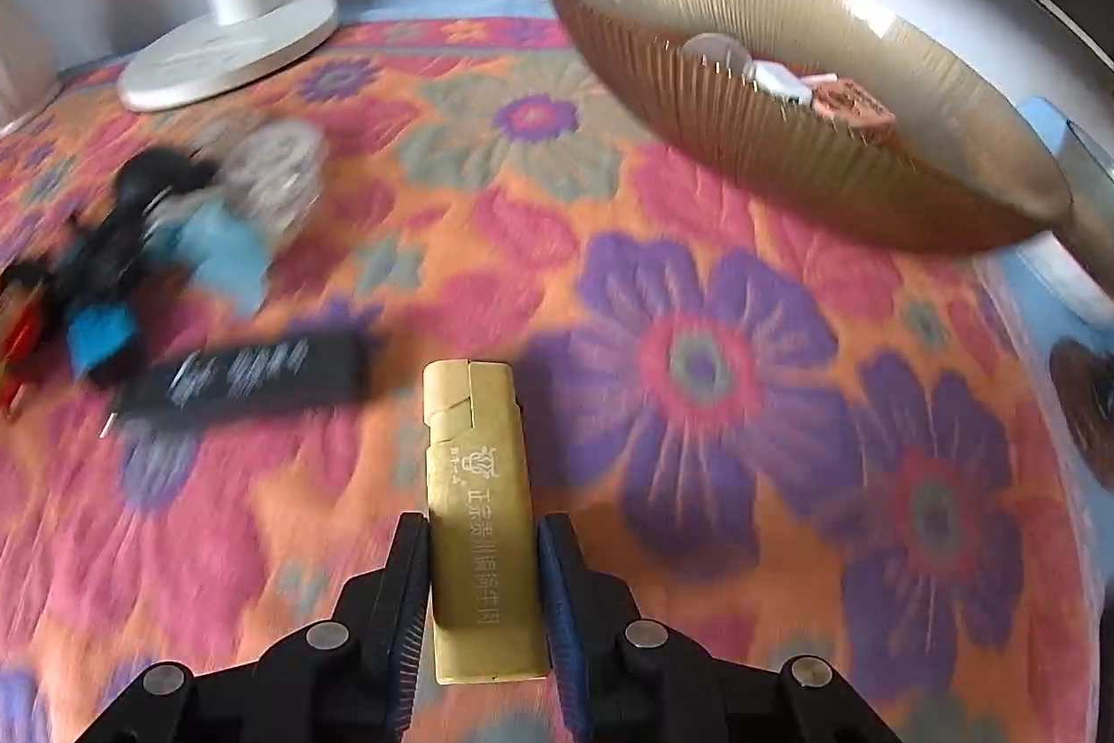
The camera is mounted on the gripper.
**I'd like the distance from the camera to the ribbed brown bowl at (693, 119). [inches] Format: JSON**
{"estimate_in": 5.7}

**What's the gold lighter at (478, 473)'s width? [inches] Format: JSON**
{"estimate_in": 0.9}

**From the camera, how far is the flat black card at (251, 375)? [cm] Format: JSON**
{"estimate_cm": 14.0}

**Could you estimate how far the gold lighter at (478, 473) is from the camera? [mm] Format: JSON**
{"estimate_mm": 123}

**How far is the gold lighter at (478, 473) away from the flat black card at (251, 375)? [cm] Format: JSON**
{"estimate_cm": 6.8}

